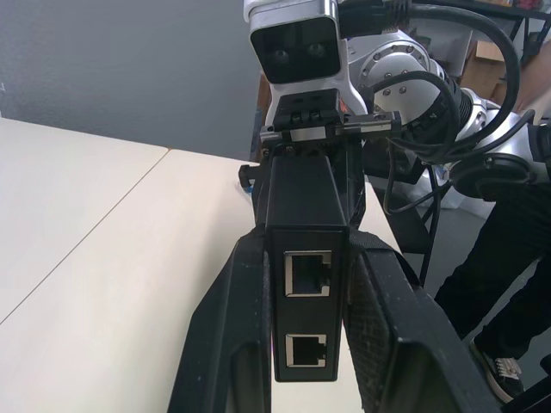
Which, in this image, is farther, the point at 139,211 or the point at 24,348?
the point at 139,211

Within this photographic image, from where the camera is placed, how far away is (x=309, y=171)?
116mm

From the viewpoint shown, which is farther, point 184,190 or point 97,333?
point 184,190

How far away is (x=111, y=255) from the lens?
0.360 meters

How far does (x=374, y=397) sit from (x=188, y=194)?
1.506 feet

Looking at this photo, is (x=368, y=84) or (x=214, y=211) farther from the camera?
(x=214, y=211)

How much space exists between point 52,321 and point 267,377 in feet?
0.954

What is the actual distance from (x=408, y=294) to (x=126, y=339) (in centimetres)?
27.3

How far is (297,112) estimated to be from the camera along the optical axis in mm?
169

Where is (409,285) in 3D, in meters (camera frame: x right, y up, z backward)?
(0.027, -0.015, -0.067)

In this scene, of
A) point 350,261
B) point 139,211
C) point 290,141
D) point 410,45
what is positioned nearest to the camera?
point 350,261

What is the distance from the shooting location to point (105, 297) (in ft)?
1.017

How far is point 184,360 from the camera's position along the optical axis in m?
0.060

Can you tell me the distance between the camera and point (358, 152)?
17.6cm

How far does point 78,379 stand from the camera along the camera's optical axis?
0.794 feet

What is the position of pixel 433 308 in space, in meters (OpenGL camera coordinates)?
(0.030, -0.019, -0.063)

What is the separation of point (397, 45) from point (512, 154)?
0.148m

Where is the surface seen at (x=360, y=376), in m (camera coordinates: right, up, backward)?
(0.019, -0.038, -0.076)

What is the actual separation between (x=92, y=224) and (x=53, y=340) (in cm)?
16.7

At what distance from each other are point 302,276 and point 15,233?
15.84 inches

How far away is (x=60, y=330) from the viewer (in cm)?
27.3

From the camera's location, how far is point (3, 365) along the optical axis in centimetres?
24.3

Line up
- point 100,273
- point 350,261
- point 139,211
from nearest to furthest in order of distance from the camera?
point 350,261 → point 100,273 → point 139,211
